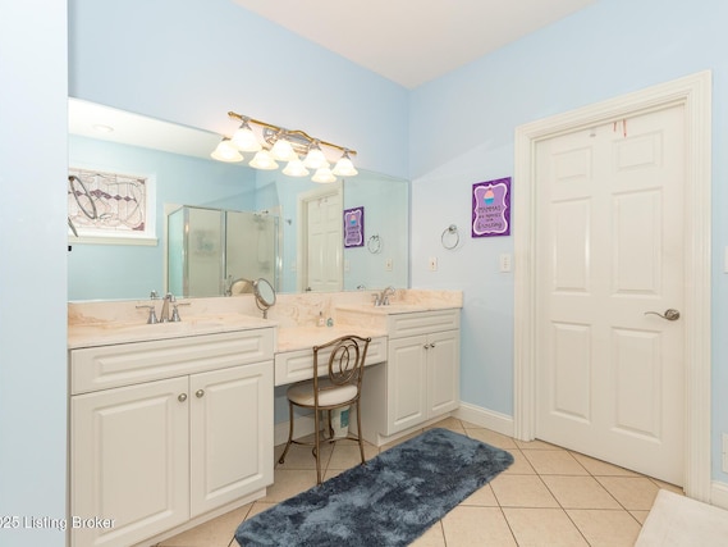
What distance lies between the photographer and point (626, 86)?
207cm

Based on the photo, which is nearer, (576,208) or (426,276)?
(576,208)

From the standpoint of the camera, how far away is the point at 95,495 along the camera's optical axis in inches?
56.2

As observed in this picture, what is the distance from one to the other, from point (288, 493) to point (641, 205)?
8.16 ft

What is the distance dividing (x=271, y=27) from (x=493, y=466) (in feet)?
9.91

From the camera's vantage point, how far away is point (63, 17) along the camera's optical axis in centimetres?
134

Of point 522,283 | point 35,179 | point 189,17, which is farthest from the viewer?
point 522,283

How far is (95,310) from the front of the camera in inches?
74.4

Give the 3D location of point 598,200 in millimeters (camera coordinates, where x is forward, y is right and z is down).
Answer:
(2253, 1436, -447)

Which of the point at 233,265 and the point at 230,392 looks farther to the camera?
the point at 233,265

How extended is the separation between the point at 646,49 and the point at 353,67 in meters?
1.88

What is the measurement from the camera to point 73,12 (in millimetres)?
1798

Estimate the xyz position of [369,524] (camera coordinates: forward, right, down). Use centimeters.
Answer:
(169, 3, 112)

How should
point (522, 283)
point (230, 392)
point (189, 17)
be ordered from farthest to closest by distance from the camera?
point (522, 283) > point (189, 17) > point (230, 392)

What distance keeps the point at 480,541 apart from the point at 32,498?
1.66 m

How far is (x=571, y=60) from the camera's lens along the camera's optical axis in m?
2.30

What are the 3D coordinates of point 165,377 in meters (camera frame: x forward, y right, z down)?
(1.58, -0.80, 0.42)

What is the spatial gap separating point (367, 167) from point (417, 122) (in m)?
0.67

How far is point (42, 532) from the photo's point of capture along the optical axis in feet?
4.23

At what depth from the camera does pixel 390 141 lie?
3.17 meters

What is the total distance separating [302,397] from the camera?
6.93 ft

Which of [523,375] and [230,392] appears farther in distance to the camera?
[523,375]

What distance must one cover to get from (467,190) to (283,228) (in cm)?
140
